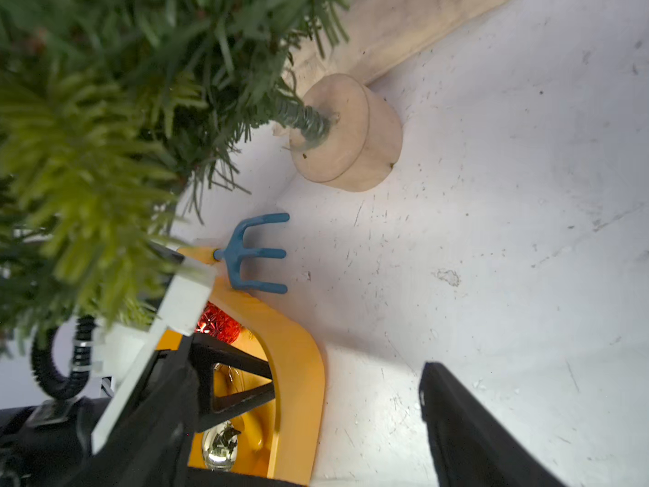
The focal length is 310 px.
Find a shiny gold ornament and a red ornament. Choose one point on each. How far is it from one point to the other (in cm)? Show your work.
Shiny gold ornament: at (220, 449), depth ~ 30.4 cm
Red ornament: at (216, 321), depth ~ 32.9 cm
Offset across the image ~ 11.0 cm
Depth offset = 32.9 - 30.4 = 2.5 cm
Total distance = sqrt(offset across the image**2 + depth offset**2) = sqrt(11.0**2 + 2.5**2) = 11.3 cm
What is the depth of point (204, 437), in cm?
30.6
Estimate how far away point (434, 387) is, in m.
0.09
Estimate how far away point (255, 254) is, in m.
0.35
